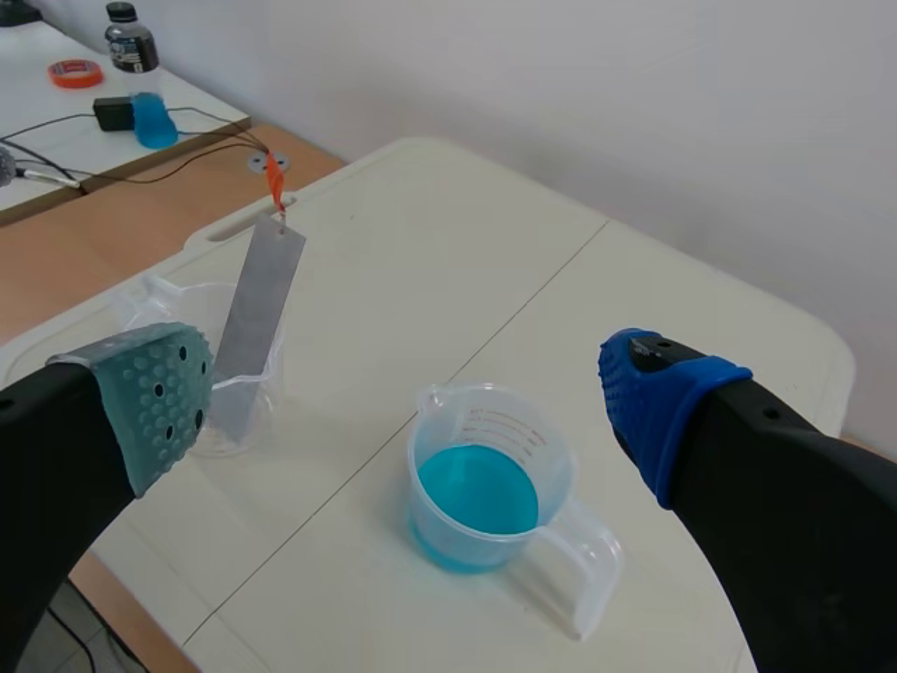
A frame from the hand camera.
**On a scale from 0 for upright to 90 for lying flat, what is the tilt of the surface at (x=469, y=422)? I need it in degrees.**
Around 6 deg.

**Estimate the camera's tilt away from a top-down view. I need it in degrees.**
Around 42 deg.

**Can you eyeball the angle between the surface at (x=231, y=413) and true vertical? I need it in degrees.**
Around 11 deg.

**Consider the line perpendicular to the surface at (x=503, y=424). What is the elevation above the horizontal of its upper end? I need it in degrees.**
Around 7 deg.

